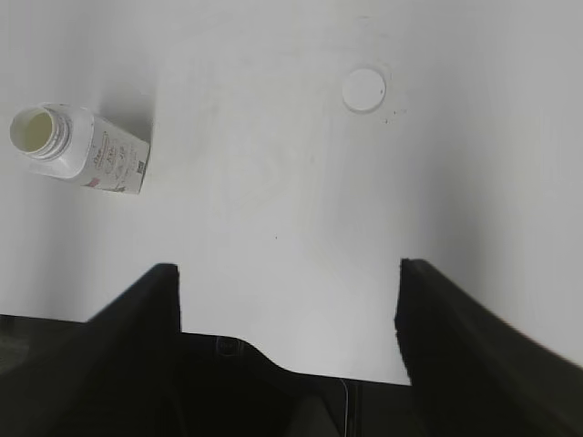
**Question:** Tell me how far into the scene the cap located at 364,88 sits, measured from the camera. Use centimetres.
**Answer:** The camera is 40.9 centimetres from the cap located at 364,88.

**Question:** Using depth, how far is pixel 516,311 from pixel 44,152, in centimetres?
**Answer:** My estimate is 38.9 centimetres.

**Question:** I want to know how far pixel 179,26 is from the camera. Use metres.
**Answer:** Looks like 0.447 metres.

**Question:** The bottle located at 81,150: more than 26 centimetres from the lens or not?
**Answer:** yep

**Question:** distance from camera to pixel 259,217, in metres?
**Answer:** 0.417 metres.

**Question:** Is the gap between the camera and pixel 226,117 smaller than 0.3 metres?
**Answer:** nope

